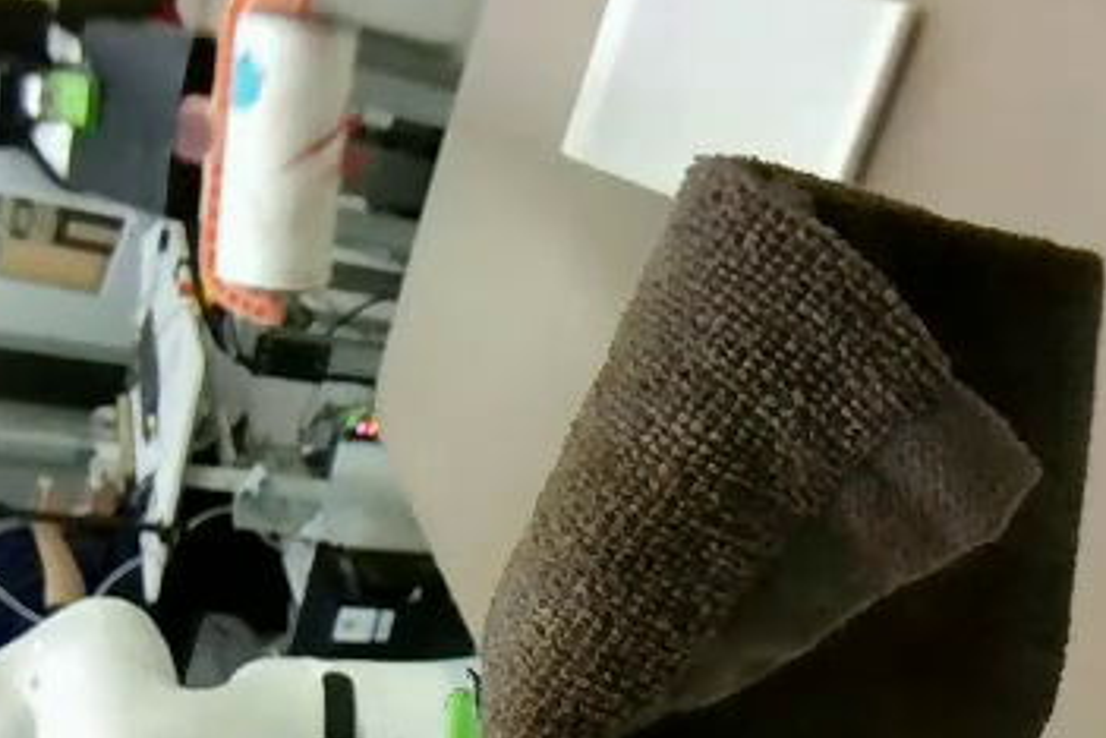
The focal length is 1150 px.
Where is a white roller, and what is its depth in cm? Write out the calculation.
Pixel: (294, 67)
Endpoints: (267, 289), (298, 20)
Apparent size = sqrt((298 - 267)^2 + (289 - 20)^2) = 271 px
True size ≈ 10.3 cm
Depth = focal length * true size / apparent size = 1150 * 10.3 / 271 = 43.7 cm
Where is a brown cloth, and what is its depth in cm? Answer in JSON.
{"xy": [792, 566], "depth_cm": 11.8}
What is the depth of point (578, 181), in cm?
66.2
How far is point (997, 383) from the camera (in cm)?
13.9
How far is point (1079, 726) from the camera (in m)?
0.31
